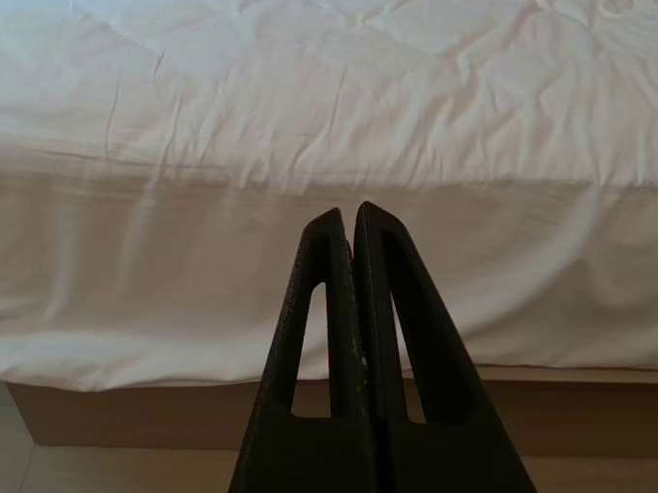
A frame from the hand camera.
The camera is separated from point (193, 484) by 909 mm.
The range from the camera to point (517, 45) is 647 mm.
Seen from the camera, point (614, 56) lies at a depth of 643 mm.
Measured from the camera, point (472, 310) is 598 mm away.
